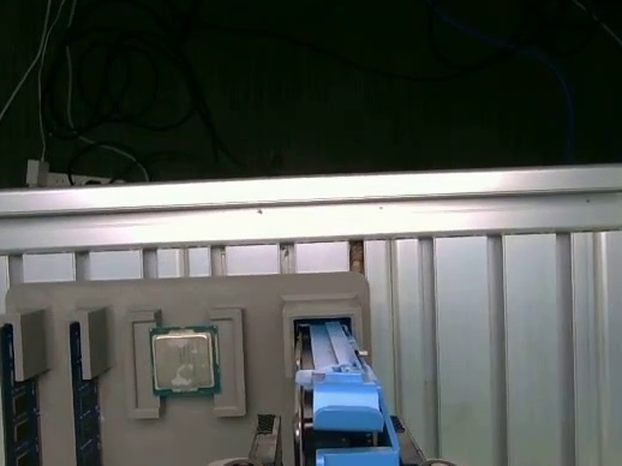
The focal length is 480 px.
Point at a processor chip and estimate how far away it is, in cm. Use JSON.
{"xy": [184, 360], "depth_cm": 25.8}
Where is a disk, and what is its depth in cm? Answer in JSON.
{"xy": [334, 371], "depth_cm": 15.0}
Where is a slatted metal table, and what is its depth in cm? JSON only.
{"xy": [522, 317], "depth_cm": 27.7}
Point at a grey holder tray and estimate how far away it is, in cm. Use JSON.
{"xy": [318, 293], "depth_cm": 26.8}
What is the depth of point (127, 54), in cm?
112.4
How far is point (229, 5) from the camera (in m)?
1.114
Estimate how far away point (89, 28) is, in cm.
112.7
